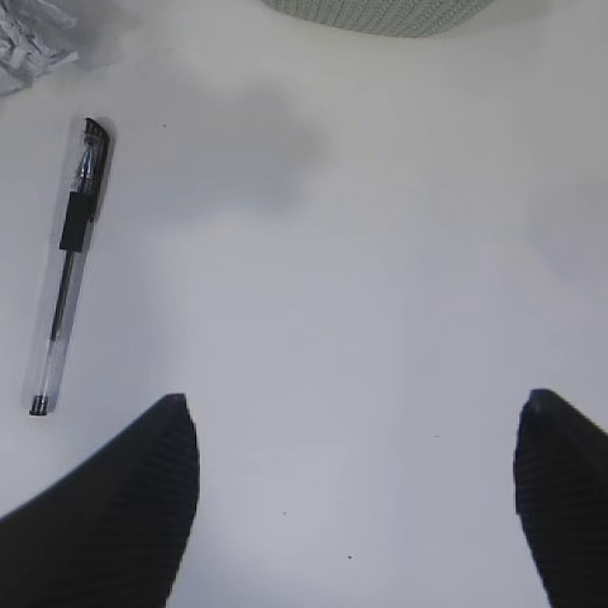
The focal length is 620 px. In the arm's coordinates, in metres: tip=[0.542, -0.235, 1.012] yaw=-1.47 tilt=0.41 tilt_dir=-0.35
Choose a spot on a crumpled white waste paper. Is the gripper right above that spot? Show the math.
Crumpled white waste paper: pixel (4, 43)
Where the gripper would land: (272, 302)
Error right in the picture ≈ -0.121 m
Error up in the picture ≈ 0.123 m
Picture right, in the arm's axes = (cos(yaw), sin(yaw)) = (cos(-1.47), sin(-1.47)) = (0.101, -0.995)
Picture up, in the arm's axes = (-sin(yaw), cos(yaw)) = (0.995, 0.101)
Move = error right × picture right + error up × picture up = -0.121 × (0.101, -0.995) + 0.123 × (0.995, 0.101) = (0.110, 0.133) m
New position = tip + move = (0.542, -0.235) + (0.110, 0.133) = (0.652, -0.102) m
Distance to move = √(0.110² + 0.133²) = 0.173 m
Lined up (within 0.02 m)? 0.173 ≥ 0.02, so no
